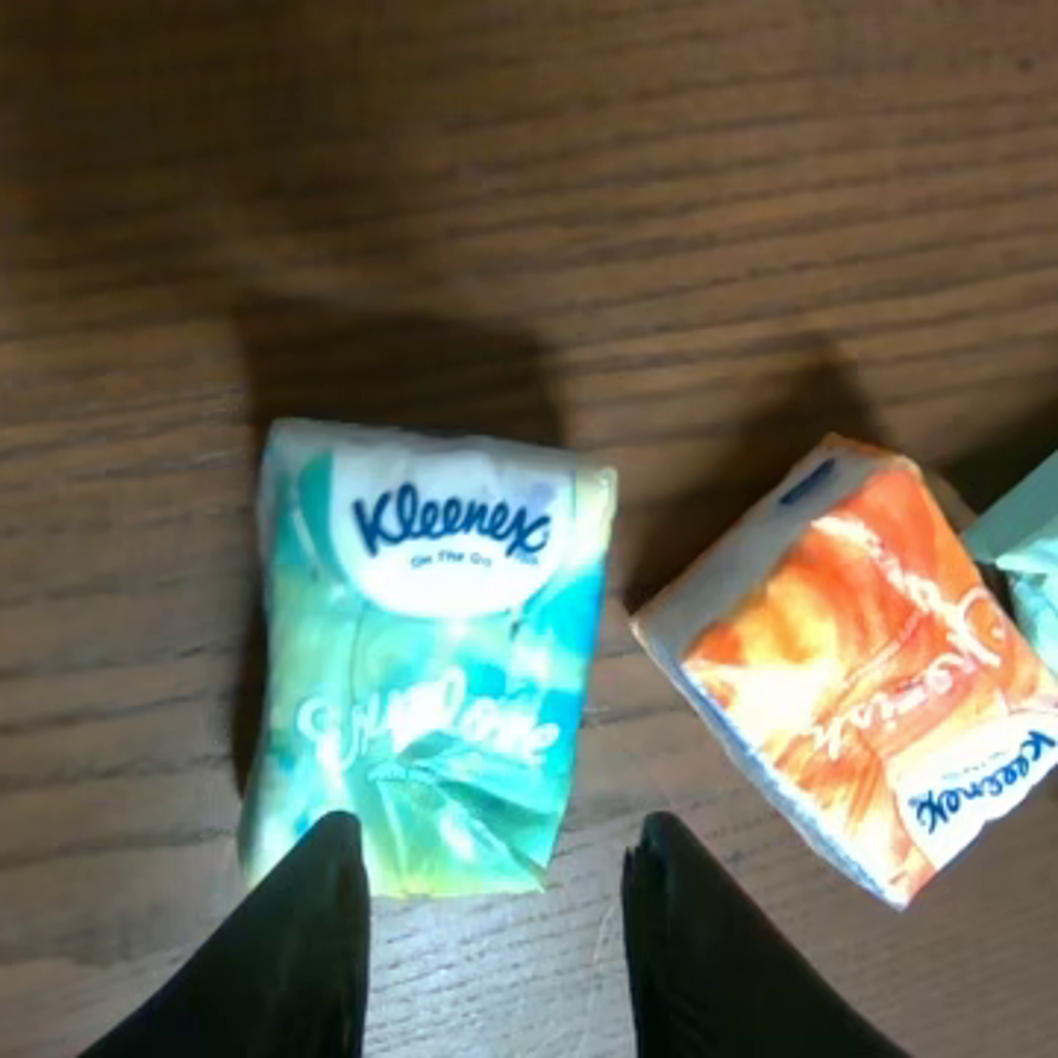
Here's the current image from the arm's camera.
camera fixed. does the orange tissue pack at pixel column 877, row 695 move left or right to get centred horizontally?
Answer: left
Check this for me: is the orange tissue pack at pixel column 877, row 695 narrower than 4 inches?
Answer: yep
